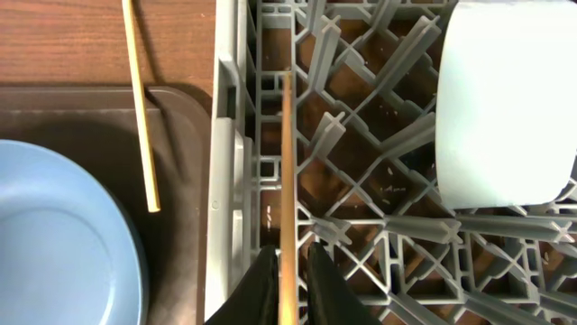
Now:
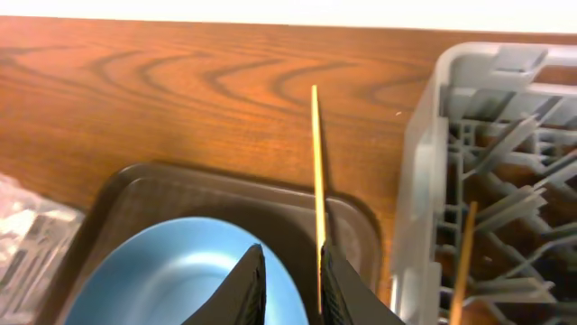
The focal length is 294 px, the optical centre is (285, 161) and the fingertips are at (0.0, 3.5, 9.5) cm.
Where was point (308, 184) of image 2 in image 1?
[129, 80]
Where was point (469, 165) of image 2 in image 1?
[301, 25]
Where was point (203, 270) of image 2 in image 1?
[19, 205]
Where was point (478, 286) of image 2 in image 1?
[310, 144]
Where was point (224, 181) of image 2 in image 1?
[18, 94]
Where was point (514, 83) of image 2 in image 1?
out of view
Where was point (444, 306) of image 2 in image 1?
[268, 174]
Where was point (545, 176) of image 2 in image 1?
[371, 25]
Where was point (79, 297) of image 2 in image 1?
out of view
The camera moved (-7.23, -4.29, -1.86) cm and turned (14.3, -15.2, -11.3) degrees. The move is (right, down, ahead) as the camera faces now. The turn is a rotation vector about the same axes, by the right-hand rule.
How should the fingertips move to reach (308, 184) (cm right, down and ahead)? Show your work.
Match in image 1: (129, 80)
Lens distortion: small
With the camera's turn undone = (129, 80) rotated by (-14.3, 15.2, 11.3) degrees = (232, 141)
Shift in x = 232 - 308 = -76 px
Pixels from centre = 232 - 285 = -53 px
Depth = (focal length * move right - pixels from centre * move ahead) / shift = (294 * (-7.23) - (-53) * (-1.86)) / (-76) = (-2125.62 - 98.58) / (-76) = -2224.2 / (-76) = 29.3 cm
Right of the camera = (x - centre x) * depth / focal length = (308 - 285) * 29.3 / 294 = 2.3 cm
Down from the camera = (y - centre y) * depth / focal length = (184 - 161) * 29.3 / 294 = 2.3 cm
Offset = (right, down, depth) - fingertips = (2.3, 2.3, 29.3) - (0.0, 3.5, 9.5) = (2.3, -1.2, 19.8) cm
Would closing now pinch that exact spot? no
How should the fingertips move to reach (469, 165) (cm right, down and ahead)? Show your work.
Match in image 1: (301, 25)
Lens distortion: small
With the camera's turn undone = (301, 25) rotated by (-14.3, 15.2, 11.3) degrees = (397, 114)
Shift in x = 397 - 469 = -72 px
Pixels from centre = 397 - 285 = 112 px
Depth = (focal length * move right - pixels from centre * move ahead) / shift = (294 * (-7.23) - 112 * (-1.86)) / (-72) = (-2125.62 - (-208.32)) / (-72) = -1917.3 / (-72) = 26.6 cm
Right of the camera: about 16.8 cm
Down from the camera: about 0.4 cm
Offset = (right, down, depth) - fingertips = (16.8, 0.4, 26.6) - (0.0, 3.5, 9.5) = (16.8, -3.1, 17.1) cm
Would closing now pinch that exact spot? no
